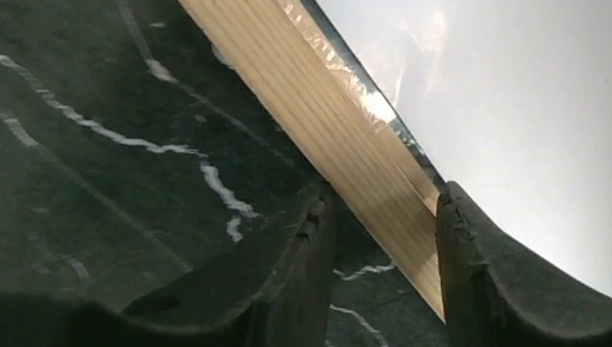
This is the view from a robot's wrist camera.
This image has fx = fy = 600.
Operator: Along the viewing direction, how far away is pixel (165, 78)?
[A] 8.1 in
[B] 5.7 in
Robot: [B]
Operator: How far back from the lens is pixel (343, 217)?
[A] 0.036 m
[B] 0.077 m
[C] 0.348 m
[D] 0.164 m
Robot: [D]
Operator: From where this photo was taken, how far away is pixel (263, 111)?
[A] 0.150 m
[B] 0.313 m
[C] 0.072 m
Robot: [A]
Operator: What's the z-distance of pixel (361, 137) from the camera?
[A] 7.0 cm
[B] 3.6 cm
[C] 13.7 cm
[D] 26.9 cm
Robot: [C]
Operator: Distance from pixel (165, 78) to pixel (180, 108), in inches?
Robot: 0.3 in
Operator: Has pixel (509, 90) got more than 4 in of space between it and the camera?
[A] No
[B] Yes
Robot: [B]
